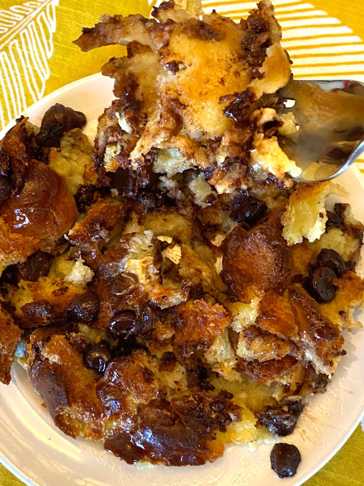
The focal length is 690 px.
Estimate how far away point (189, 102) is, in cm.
22.4
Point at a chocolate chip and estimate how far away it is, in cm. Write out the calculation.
Position in the image: (58, 124)
Edge pixels: (36, 141), (80, 111)
Size in the image = sqrt((80 - 36)^2 + (141 - 111)^2) = 53 px
Actual size ≈ 2.1 cm
Depth = focal length * actual size / size in the image = 690 * 2.1 / 53 = 27.3 cm
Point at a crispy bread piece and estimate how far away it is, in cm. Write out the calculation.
Position in the image: (65, 384)
Edge pixels: (37, 329), (94, 439)
Size in the image = sqrt((94 - 37)^2 + (439 - 329)^2) = 124 px
Actual size ≈ 4.5 cm
Depth = focal length * actual size / size in the image = 690 * 4.5 / 124 = 25.0 cm
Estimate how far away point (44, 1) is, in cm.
33.2
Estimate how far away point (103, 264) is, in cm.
26.1
